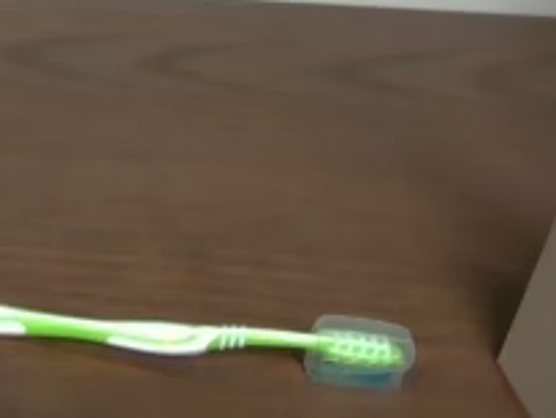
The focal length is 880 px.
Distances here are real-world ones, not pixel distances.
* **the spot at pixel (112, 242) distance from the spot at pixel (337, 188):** 12.2 centimeters.
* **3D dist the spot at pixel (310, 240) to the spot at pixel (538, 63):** 26.8 centimeters.
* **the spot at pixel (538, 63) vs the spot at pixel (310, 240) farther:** The spot at pixel (538, 63).
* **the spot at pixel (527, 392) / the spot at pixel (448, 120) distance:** 20.9 centimeters.
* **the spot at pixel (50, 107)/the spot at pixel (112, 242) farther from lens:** The spot at pixel (50, 107).
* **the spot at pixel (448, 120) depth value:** 51.9 centimeters.
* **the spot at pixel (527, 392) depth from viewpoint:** 34.5 centimeters.
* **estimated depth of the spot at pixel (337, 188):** 44.8 centimeters.
